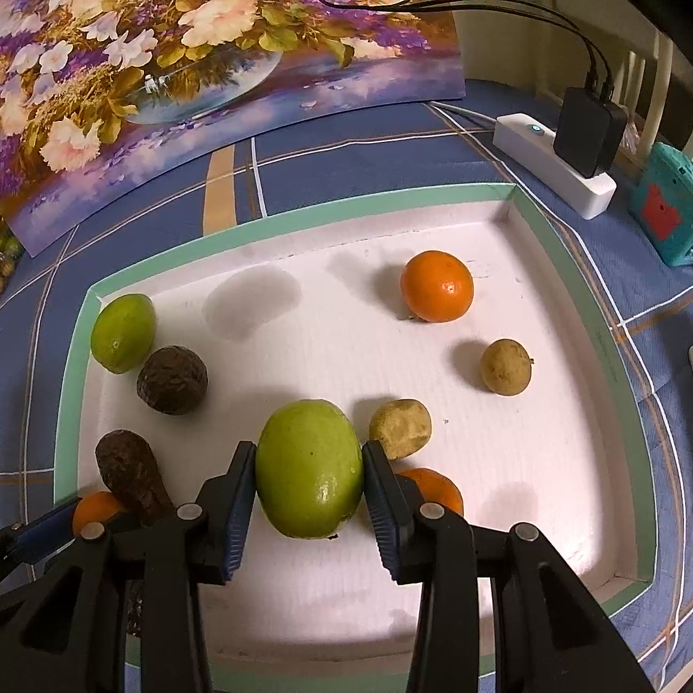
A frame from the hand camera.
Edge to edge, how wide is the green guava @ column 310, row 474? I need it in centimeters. Best guess: 3.6 cm.
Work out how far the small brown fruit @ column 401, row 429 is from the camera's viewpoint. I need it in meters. That's 0.119 m.
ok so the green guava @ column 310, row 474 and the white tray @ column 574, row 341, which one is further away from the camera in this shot The white tray is further away.
